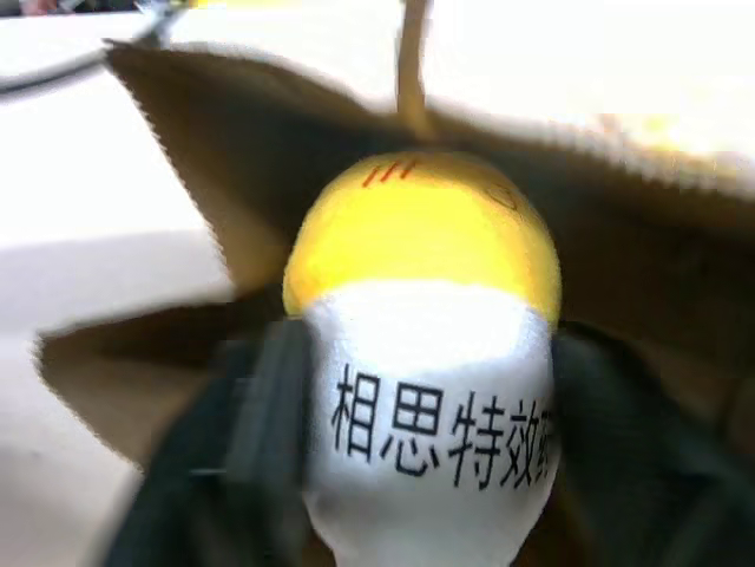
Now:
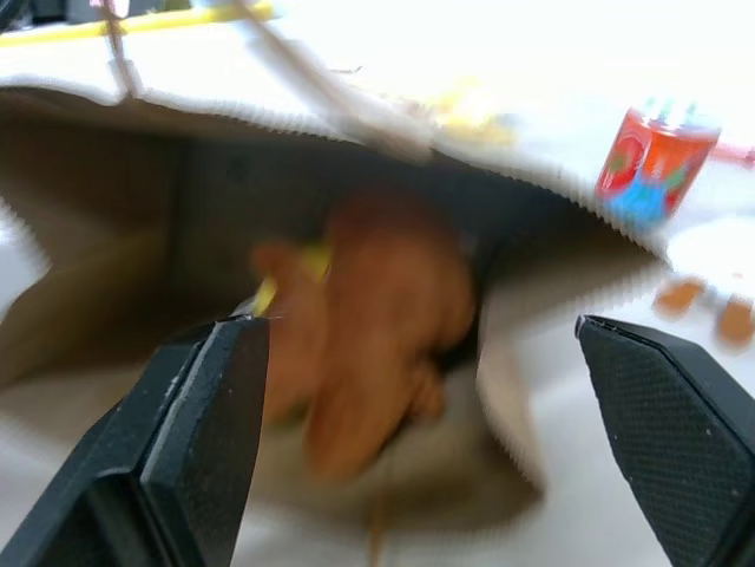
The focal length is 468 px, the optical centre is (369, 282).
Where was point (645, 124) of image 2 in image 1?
out of view
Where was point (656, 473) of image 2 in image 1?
on the gripper
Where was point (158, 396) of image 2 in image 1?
on the gripper
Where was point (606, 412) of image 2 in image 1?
on the gripper
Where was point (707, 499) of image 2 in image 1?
on the gripper
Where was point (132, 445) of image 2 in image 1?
on the gripper
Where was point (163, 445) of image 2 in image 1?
on the gripper
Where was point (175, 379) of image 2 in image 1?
on the gripper
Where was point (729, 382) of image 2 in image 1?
on the gripper
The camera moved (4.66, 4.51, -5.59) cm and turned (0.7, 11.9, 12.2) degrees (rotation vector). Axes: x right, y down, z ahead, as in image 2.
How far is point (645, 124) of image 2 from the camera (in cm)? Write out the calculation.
Same point in image 1: out of view, so can't triangulate
Depth by eye ≈ 31.5 cm
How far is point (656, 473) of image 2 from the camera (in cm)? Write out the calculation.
Same point in image 1: it moves with the camera, so can't triangulate
Depth by eye ≈ 7.4 cm
